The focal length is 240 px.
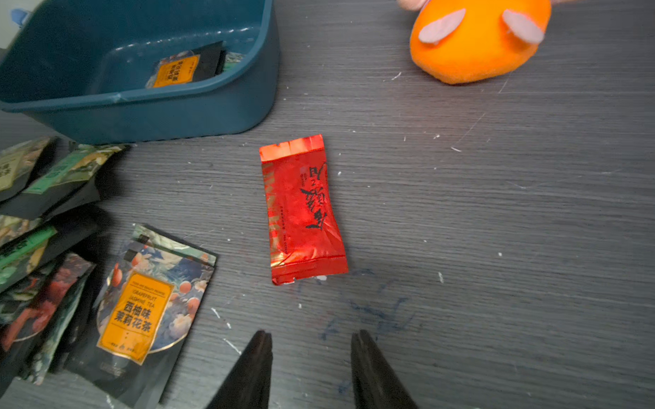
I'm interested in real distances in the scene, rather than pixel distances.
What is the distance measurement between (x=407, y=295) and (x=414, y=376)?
0.04 m

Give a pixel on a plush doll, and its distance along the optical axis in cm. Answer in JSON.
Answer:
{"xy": [481, 40], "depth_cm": 16.9}

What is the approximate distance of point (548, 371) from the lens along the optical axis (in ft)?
0.45

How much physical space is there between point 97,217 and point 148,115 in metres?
0.10

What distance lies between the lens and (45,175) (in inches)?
7.98

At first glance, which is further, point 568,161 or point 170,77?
point 170,77

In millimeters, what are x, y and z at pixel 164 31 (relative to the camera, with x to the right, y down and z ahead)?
(-191, -189, 270)

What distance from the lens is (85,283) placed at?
18.1 cm

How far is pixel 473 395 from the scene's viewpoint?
135mm

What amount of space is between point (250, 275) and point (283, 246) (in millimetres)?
34

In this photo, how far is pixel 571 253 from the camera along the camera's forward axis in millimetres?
157

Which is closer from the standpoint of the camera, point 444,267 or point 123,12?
point 444,267

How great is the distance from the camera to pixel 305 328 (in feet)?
0.51

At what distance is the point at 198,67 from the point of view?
0.23 meters

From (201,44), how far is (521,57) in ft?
1.01

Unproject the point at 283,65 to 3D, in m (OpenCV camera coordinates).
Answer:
(-0.047, -0.136, 0.247)

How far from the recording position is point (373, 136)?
204mm

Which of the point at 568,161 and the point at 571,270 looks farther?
the point at 568,161
